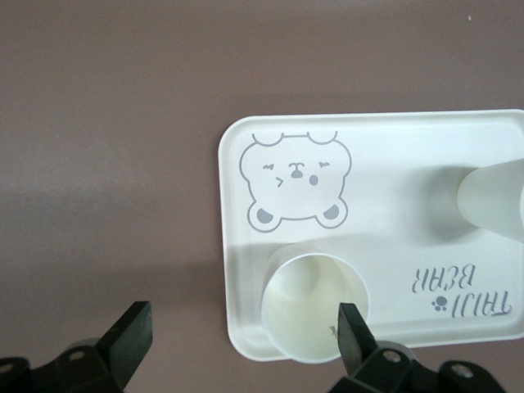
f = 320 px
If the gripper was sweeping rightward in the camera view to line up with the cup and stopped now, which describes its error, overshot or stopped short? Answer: stopped short
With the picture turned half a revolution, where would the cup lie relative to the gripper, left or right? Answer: left
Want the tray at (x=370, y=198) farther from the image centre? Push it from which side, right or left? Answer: left
